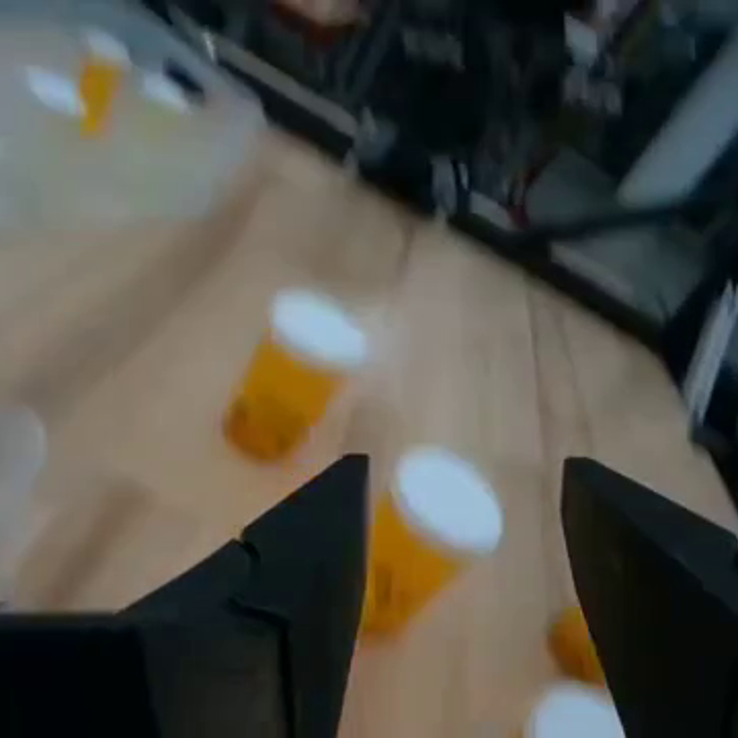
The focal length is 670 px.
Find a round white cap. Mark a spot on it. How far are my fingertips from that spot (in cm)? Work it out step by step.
Where the fingertips would meet: at (474, 491), depth ≈ 11.0 cm
Round white cap: at (314, 326), depth ≈ 29.3 cm
Forward = object depth − fingertip depth = 29.3 − 11.0 = 18.3 cm
Right of the fingertips ≈ -5.4 cm
Down from the fingertips ≈ -4.1 cm
Straight-line distance = √(forward² + right² + down²) = √(18.3² + (-5.4)² + (-4.1)²) = 19.5 cm
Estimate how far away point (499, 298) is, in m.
0.660
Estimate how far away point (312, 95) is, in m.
0.746
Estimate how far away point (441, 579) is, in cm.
24.6
